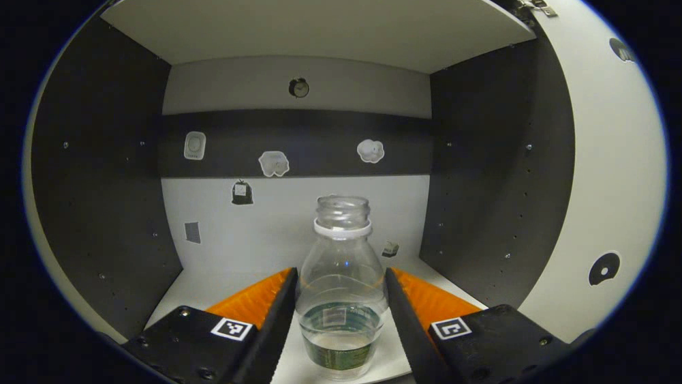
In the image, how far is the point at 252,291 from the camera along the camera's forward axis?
110 millimetres

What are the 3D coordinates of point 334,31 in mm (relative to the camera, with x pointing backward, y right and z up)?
(-210, -8, 235)

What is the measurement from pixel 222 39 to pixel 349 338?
1.284 ft

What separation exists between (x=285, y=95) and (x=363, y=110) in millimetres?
125

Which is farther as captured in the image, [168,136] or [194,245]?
[194,245]

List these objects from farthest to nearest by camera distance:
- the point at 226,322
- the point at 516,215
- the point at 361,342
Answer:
1. the point at 516,215
2. the point at 361,342
3. the point at 226,322

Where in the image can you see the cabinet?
(97, 166)

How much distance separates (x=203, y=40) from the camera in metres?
0.182

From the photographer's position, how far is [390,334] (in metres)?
0.218

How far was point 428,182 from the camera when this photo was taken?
1.214 ft

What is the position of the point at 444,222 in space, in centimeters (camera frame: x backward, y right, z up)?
(-33.6, 17.5, -6.1)

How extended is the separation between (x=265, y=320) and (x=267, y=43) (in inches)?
13.88

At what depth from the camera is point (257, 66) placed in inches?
10.58

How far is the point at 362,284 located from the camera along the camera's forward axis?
0.371 ft

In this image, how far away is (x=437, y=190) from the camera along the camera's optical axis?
13.91 inches

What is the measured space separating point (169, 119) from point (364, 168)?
341 millimetres

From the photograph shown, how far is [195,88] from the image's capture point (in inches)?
9.98

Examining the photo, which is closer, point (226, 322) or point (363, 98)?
point (226, 322)
